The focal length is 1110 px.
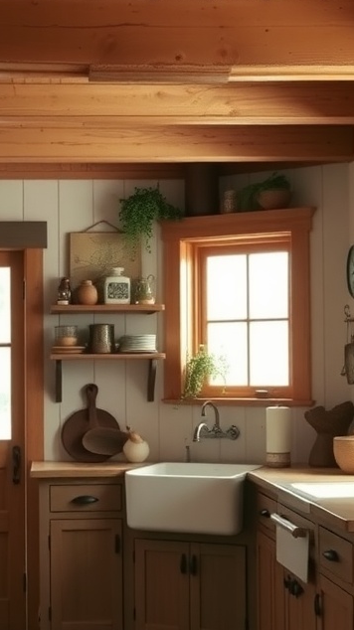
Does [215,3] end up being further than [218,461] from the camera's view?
No

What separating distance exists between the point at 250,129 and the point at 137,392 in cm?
161

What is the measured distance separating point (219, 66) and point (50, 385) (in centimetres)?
299

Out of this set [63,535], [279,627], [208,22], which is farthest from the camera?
[63,535]

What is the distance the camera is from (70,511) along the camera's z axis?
5.59 m

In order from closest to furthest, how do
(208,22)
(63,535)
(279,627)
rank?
(208,22) < (279,627) < (63,535)

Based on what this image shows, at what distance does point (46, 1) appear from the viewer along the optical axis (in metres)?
3.47

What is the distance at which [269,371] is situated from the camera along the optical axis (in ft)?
19.8

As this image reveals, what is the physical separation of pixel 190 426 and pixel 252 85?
6.90ft

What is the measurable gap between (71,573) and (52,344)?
129cm

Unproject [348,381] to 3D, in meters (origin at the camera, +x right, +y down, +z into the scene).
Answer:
(0.85, 0.33, 5.55)

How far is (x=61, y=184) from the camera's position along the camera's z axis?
6167 millimetres

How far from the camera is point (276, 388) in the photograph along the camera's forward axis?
5980 millimetres

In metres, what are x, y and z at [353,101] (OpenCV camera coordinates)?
(0.73, -0.89, 4.66)

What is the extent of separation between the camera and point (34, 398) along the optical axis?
609 cm

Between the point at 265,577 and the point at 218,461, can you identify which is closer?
the point at 265,577

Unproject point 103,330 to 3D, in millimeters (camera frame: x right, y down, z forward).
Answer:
(-396, 83, 6002)

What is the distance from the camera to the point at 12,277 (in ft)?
20.4

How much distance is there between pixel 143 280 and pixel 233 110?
1541 millimetres

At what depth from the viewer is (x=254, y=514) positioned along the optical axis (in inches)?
207

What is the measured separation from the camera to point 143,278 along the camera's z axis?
6129mm

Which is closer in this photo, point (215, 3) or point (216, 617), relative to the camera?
point (215, 3)

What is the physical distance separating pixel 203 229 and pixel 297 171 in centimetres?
59
